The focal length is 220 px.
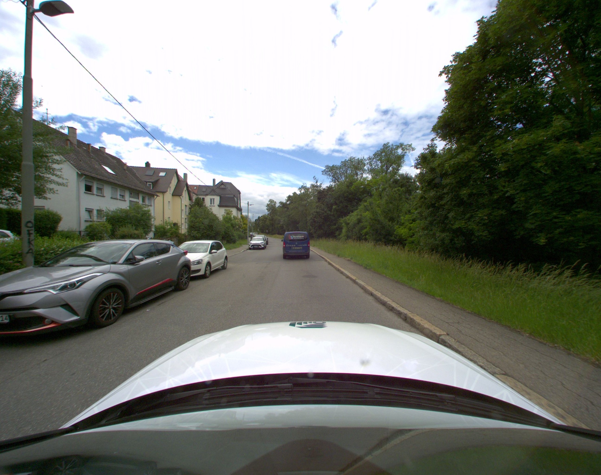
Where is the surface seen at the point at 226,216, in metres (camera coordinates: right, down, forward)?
(-16.89, -4.27, 48.72)

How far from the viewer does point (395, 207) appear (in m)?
19.3

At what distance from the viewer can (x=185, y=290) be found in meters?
6.40

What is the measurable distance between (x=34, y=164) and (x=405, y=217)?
18235mm

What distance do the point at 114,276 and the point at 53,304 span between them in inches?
34.0

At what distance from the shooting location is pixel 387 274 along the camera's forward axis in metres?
8.96

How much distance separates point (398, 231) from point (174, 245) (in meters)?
13.7

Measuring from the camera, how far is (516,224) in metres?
6.90

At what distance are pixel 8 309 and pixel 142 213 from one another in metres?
26.1

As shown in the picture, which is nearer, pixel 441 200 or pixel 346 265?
pixel 441 200

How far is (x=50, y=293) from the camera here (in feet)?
11.1

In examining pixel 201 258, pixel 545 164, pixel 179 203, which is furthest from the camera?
pixel 179 203

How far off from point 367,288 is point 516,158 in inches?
198

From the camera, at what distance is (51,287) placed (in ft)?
11.2

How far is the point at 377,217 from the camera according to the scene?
702 inches

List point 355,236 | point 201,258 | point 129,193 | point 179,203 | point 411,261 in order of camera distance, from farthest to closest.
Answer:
1. point 179,203
2. point 129,193
3. point 355,236
4. point 411,261
5. point 201,258

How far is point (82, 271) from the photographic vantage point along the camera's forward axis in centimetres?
372

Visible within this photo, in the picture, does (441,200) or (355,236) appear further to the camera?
(355,236)

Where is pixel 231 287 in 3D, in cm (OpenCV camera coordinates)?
(-221, 153, 682)

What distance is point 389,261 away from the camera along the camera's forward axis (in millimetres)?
11208

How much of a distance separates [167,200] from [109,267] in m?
45.1

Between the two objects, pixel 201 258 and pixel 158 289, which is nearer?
pixel 158 289

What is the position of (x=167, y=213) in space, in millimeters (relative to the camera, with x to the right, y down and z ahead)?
(-25930, -4168, 42520)
